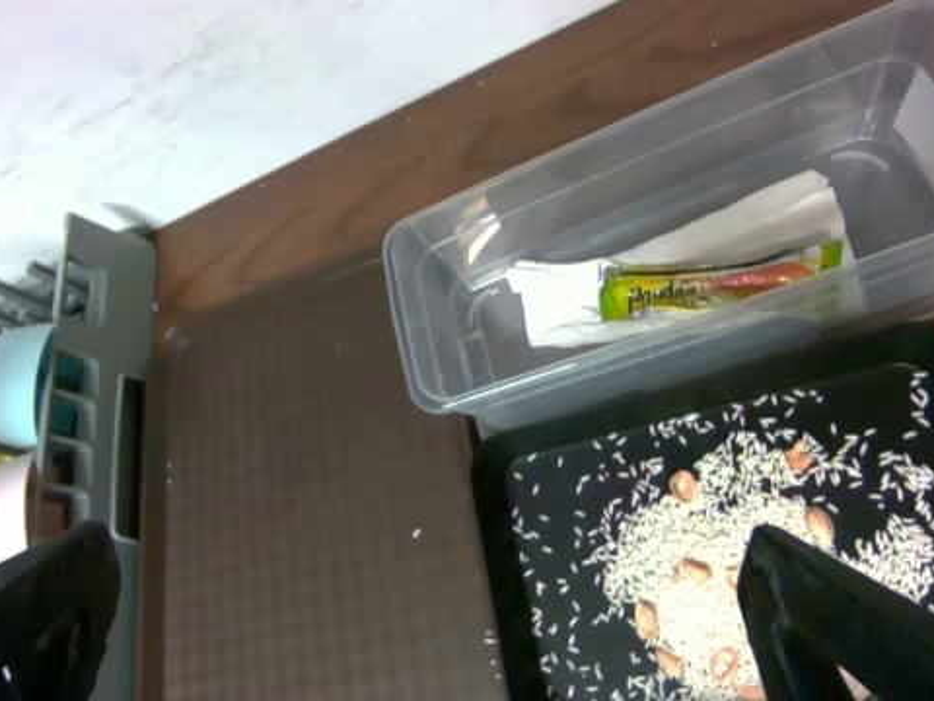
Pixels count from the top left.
Check: the black tray at pixel (921, 347) lies to the left of the end effector? Write 1 for yes and 0 for no.
Answer:
0
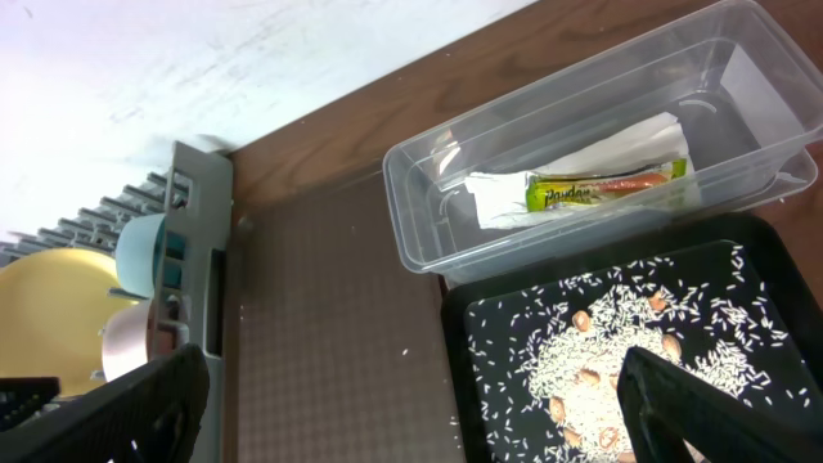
Check: the black tray at pixel (738, 229) lies to the left of the end effector? Write 1 for yes and 0 for no.
Answer:
0
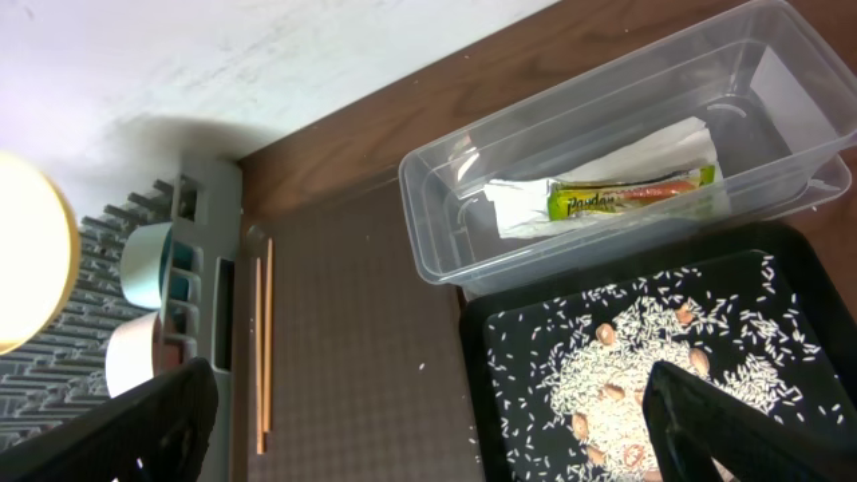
Check: the shallow black rectangular tray at pixel (769, 238) lies to the left of the end effector? Write 1 for yes and 0 for no.
Answer:
0
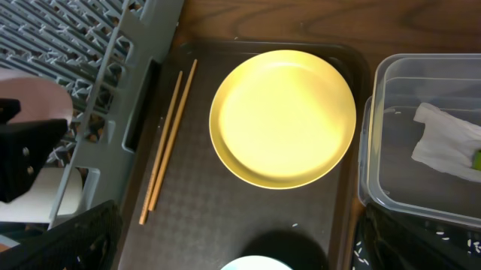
Check: the white napkin at pixel (448, 145) lies to the left of the end effector? Write 1 for yes and 0 for no.
Answer:
0
